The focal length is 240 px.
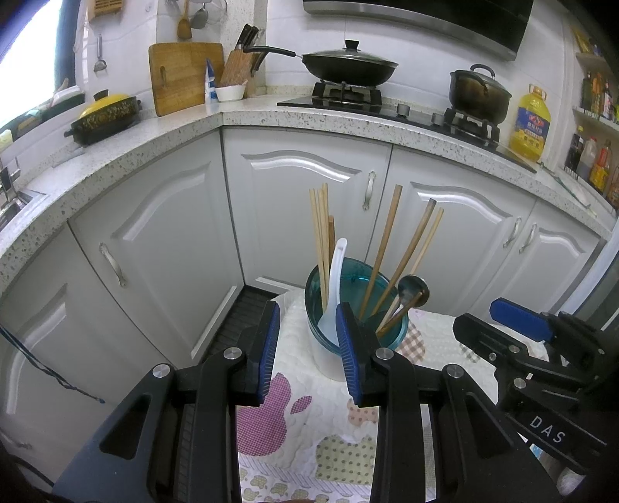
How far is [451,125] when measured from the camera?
2.012 feet

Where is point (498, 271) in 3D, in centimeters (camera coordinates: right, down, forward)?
(62.2, 6.0, 58.3)

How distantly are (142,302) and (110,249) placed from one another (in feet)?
0.533

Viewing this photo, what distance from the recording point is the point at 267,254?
83.6 cm

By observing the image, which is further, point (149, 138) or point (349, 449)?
point (149, 138)

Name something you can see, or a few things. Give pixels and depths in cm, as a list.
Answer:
- small quilted table [298, 425]: 25.0 cm
- wok [348, 67]: 53.3 cm
- metal ladle [412, 290]: 24.6 cm
- white spoon [333, 286]: 26.1 cm
- speckled counter [154, 142]: 34.6 cm

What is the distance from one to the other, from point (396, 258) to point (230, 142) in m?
0.583

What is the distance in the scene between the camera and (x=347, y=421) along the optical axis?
0.840ft

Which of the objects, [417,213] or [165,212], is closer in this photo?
[165,212]

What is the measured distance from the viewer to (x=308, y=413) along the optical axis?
264 mm

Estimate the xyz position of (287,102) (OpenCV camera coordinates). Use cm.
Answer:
(-4.9, -39.6, 53.9)

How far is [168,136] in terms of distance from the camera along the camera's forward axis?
37.5cm

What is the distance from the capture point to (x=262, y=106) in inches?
21.38

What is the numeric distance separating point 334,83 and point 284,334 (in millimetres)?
754

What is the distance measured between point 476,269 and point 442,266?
0.413ft

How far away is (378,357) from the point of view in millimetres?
75

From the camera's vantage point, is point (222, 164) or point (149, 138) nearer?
point (149, 138)

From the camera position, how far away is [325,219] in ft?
0.821
